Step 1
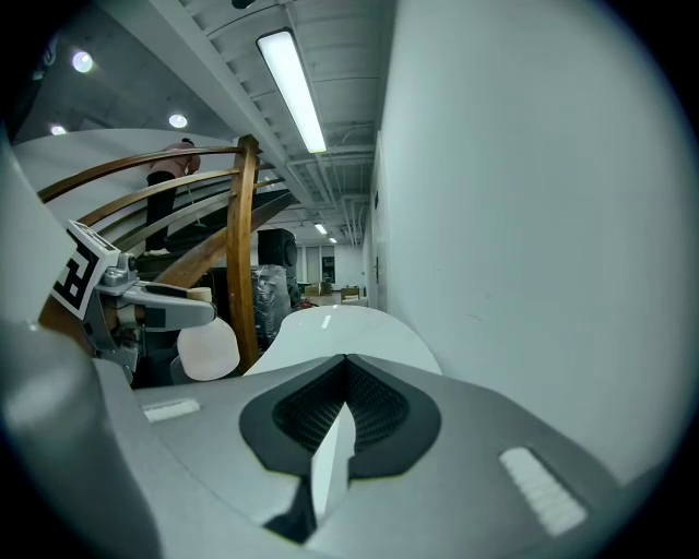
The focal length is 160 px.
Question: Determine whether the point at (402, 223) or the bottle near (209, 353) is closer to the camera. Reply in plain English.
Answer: Of the two, the point at (402, 223) and the bottle near (209, 353), the one nearest the camera is the bottle near (209, 353).

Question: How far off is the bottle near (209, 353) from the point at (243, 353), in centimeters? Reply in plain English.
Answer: Between the point at (243, 353) and the bottle near (209, 353), the distance is 146.7 cm.

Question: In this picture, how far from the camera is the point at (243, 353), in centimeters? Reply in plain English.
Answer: The point at (243, 353) is at a depth of 123.3 cm.

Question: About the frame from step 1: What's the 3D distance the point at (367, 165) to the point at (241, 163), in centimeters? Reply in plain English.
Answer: Straight-line distance, the point at (367, 165) to the point at (241, 163): 144.7 cm.

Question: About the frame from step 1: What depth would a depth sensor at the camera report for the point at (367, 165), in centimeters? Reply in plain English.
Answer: Seen from the camera, the point at (367, 165) lies at a depth of 186.1 cm.

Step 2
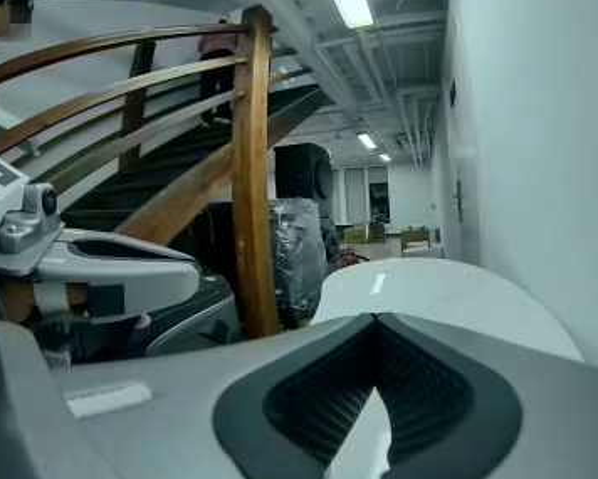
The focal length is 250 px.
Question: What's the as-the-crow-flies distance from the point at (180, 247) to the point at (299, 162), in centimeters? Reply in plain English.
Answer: The vector from the point at (180, 247) to the point at (299, 162) has a length of 146.6 cm.

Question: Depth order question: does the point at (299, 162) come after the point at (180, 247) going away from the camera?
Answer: yes

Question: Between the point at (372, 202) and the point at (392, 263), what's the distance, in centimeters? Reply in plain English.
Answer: The 3D distance between the point at (372, 202) and the point at (392, 263) comes to 332.7 cm.

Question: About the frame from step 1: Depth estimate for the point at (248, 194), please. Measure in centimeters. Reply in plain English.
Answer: As far as I can tell, the point at (248, 194) is 122.1 cm from the camera.

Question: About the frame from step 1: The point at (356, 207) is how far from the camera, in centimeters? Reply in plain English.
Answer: The point at (356, 207) has a depth from the camera of 297.0 cm.

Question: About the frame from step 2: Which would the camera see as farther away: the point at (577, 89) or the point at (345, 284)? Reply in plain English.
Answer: Between the point at (577, 89) and the point at (345, 284), the more distant from the lens is the point at (345, 284).

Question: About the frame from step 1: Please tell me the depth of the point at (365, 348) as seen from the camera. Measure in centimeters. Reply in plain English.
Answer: The scene depth at the point at (365, 348) is 51.0 cm.

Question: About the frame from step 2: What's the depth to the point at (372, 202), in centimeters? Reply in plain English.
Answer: The point at (372, 202) has a depth from the camera of 414.5 cm.

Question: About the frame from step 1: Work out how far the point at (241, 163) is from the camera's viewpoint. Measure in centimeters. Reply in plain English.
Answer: The scene depth at the point at (241, 163) is 112.0 cm.

